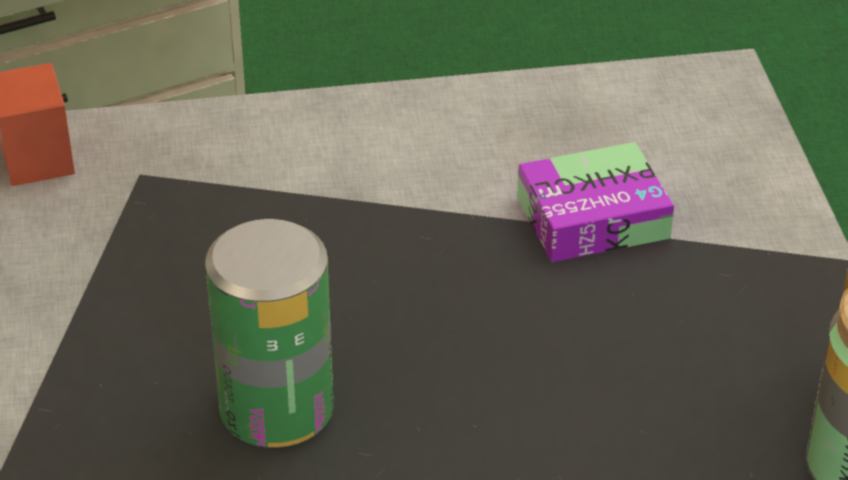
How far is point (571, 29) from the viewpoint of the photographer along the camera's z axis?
2.746 metres

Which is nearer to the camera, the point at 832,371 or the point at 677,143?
the point at 832,371

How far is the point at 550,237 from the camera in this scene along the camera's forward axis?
122.5cm

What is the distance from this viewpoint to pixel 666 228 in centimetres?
124.4

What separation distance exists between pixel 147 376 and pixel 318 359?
0.428 feet

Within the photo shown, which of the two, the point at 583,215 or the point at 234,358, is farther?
the point at 583,215

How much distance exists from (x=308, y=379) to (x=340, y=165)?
0.260m

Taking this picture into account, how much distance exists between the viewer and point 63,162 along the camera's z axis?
50.86 inches

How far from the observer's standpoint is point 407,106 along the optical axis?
1359 mm

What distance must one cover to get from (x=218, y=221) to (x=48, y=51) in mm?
1109

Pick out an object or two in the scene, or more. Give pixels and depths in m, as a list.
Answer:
- can (271, 332): 1.049 m
- box (594, 201): 1.235 m

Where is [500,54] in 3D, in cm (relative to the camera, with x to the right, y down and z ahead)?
(10.6, -25.7, 270.1)

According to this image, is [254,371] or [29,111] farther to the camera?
[29,111]

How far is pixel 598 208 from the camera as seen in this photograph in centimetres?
123.0

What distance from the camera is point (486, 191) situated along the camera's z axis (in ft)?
4.231

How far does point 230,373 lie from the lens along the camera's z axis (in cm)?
108.1

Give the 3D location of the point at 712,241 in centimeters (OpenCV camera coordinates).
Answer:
(18.5, 0.1, 125.2)

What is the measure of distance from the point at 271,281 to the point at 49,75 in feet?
1.065
